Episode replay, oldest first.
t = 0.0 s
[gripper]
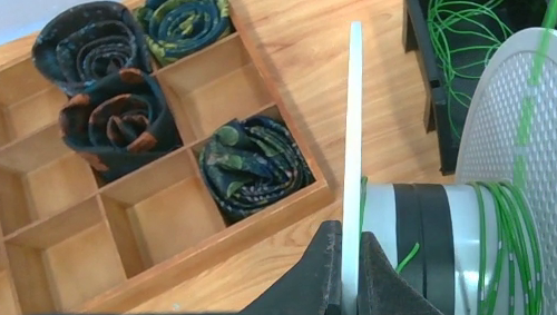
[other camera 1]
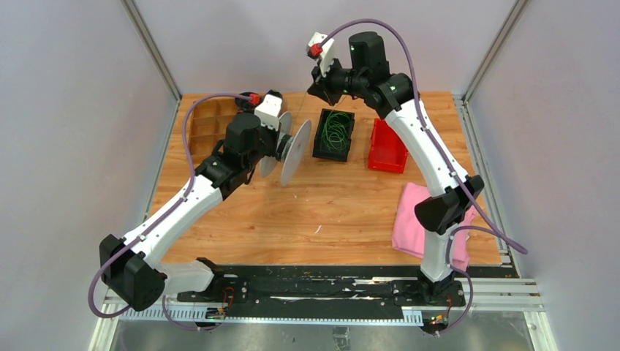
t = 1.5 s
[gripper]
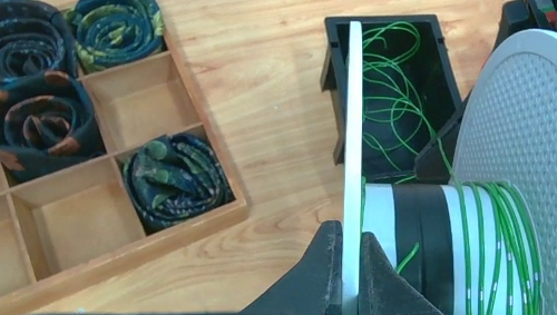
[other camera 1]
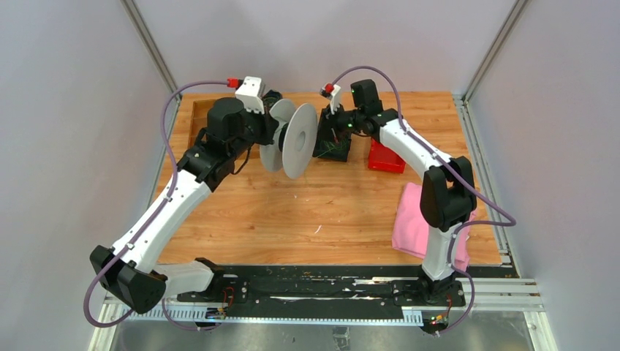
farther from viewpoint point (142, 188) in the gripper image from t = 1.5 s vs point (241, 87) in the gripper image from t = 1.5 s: Point (241, 87) in the gripper image from t = 1.5 s
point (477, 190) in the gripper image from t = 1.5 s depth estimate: 6.4 in
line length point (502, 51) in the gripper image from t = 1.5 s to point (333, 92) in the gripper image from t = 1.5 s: 13.8 in
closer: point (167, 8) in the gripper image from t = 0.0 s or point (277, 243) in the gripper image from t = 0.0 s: Point (277, 243) in the gripper image from t = 0.0 s
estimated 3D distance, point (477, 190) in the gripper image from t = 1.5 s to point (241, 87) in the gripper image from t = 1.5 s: 15.7 in
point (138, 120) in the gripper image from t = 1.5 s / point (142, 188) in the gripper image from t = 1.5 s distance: 4.9 in
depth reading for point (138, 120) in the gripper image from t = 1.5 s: 20.1 in
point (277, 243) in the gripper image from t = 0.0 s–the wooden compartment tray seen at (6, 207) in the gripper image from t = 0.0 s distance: 9.3 in
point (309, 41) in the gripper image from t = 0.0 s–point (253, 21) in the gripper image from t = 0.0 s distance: 2.6 in
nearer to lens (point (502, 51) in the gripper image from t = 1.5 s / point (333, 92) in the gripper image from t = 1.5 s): Point (502, 51) in the gripper image from t = 1.5 s
